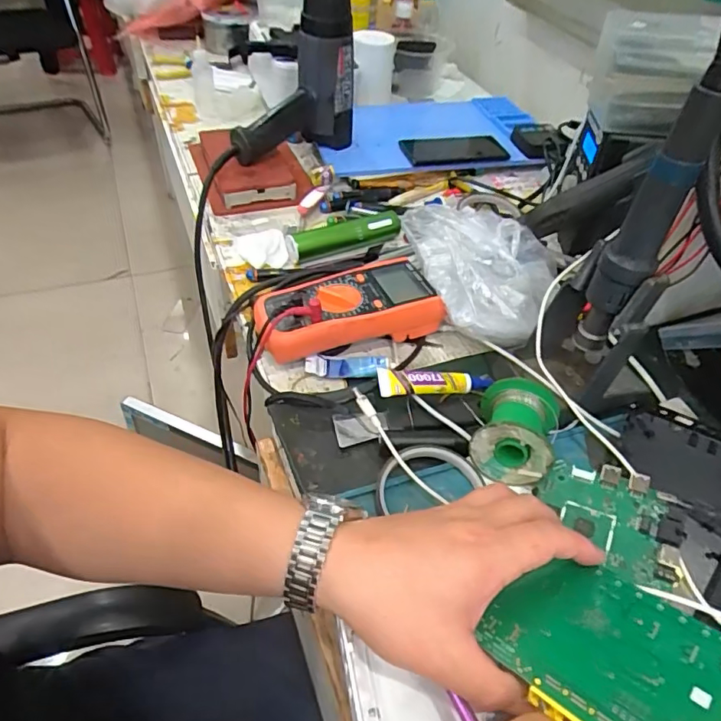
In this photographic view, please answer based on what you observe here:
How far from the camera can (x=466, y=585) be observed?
0.927ft

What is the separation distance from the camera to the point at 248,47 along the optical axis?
906 millimetres

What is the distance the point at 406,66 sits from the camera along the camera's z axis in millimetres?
1041

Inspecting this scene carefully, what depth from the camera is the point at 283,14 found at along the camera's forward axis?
1086mm

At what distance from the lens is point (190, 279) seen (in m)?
1.969

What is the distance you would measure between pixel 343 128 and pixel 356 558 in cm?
68.0

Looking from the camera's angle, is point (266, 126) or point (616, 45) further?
point (266, 126)

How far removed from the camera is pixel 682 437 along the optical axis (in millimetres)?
453

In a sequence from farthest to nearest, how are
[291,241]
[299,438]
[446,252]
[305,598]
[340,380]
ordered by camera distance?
[291,241] → [446,252] → [340,380] → [299,438] → [305,598]

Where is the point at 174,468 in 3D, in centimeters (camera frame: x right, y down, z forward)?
(-11.7, 6.8, 33.6)

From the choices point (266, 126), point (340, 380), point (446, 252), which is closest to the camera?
point (340, 380)

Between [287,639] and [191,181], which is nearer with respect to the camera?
[287,639]

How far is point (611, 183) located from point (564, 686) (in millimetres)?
488

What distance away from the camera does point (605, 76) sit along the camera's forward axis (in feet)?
1.823

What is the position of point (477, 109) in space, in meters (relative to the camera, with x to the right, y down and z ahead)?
(0.207, -0.441, 0.951)

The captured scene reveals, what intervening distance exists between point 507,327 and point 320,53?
0.491 meters

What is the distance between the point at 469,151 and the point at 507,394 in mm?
593

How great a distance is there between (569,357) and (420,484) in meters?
0.216

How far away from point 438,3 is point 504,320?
1.151 m

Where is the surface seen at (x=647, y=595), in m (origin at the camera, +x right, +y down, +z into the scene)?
(0.172, 0.140, 0.316)

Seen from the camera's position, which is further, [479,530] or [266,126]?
[266,126]

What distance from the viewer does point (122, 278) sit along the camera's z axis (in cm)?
190.3

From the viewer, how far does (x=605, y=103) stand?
577 millimetres
